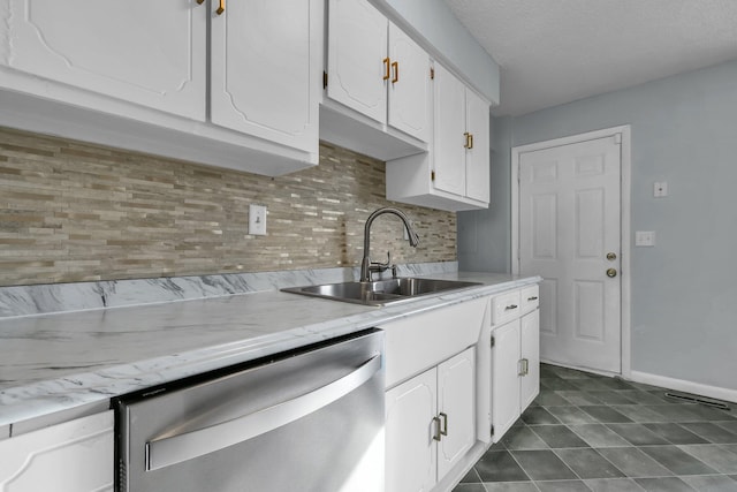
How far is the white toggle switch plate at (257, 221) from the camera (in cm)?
138.4
